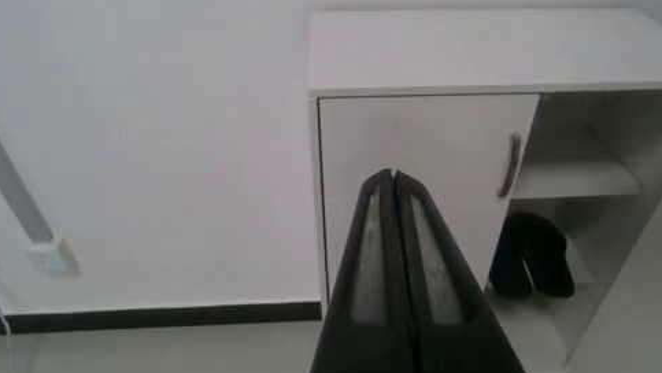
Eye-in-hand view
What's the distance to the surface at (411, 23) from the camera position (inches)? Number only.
23.5
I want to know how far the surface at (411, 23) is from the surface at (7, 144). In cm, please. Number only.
68.7
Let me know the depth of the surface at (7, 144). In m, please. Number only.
0.780
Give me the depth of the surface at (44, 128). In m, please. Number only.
0.762
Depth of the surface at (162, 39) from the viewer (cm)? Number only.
68.0
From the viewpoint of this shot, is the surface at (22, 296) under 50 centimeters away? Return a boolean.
False
